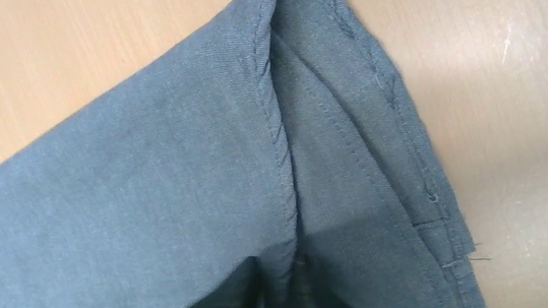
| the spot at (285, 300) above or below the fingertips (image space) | below |
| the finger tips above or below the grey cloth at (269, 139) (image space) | below |
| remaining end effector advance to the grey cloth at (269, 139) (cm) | 2.7 |
